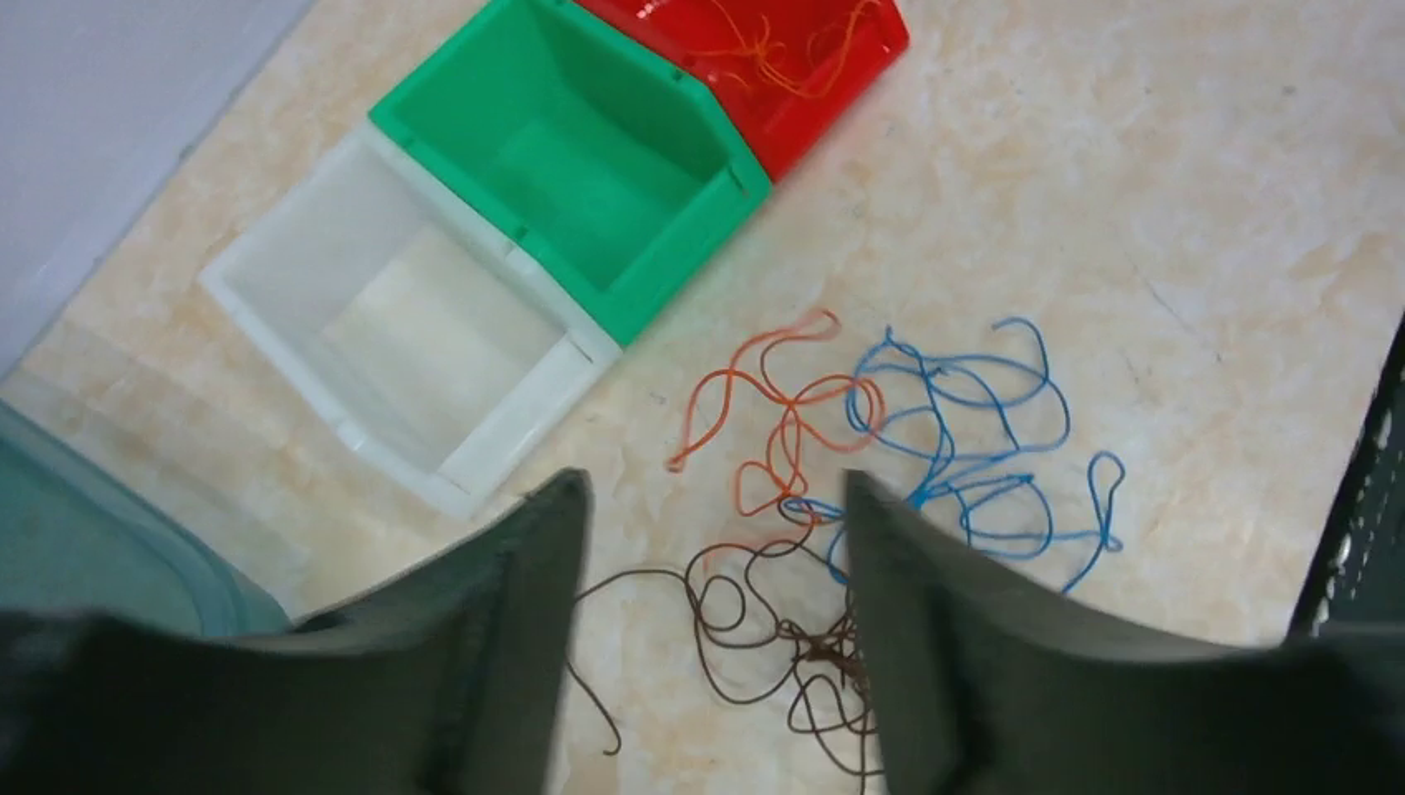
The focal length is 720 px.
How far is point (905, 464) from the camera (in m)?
0.361
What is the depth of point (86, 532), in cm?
41.4
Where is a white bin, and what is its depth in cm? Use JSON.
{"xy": [431, 340], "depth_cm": 42.1}
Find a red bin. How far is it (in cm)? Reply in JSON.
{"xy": [787, 57], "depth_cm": 43.7}
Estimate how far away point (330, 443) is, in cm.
41.2
